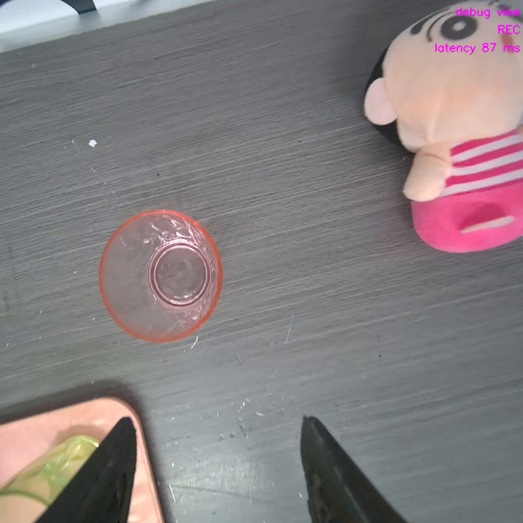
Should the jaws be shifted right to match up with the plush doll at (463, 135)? Yes
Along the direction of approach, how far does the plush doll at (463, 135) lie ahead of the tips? 175 mm ahead.
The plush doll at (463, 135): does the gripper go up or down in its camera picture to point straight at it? It's up.
